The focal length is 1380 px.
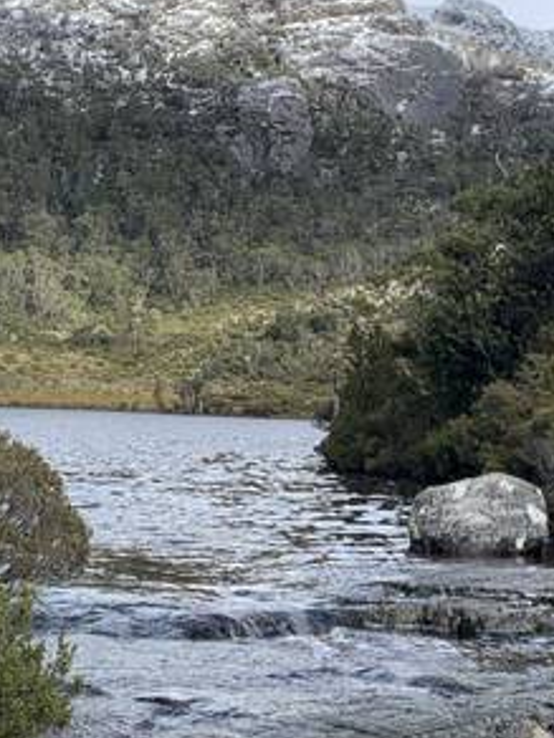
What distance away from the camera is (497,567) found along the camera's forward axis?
28244 mm

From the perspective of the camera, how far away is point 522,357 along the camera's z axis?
170ft

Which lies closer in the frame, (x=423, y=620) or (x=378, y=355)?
(x=423, y=620)

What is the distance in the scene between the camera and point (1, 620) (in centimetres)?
1034

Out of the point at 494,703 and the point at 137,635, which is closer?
the point at 494,703

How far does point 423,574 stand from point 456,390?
93.1 ft

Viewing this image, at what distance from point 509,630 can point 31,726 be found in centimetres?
1215

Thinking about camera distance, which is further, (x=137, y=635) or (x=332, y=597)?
(x=332, y=597)

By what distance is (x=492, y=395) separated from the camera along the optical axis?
45.0 metres

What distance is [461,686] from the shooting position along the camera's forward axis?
1651 centimetres

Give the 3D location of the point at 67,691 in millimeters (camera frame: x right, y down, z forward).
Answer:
(-2001, 3086, 12972)

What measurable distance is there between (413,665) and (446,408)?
121 feet

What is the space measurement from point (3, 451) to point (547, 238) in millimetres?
33648

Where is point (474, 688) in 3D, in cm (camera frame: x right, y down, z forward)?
(230, 376, 1633)

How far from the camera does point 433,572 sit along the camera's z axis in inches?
1063

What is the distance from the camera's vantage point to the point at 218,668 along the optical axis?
17.5 meters

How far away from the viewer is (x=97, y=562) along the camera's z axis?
27.9 metres

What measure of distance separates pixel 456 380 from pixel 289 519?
17740mm

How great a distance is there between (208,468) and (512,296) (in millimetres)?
14392

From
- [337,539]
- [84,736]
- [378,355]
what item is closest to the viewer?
[84,736]

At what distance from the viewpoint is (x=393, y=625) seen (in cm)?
2135

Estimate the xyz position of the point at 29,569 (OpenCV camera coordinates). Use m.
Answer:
(-3.84, 3.13, 21.08)

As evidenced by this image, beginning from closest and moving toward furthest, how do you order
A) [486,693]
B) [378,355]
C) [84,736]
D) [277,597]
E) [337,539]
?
[84,736]
[486,693]
[277,597]
[337,539]
[378,355]
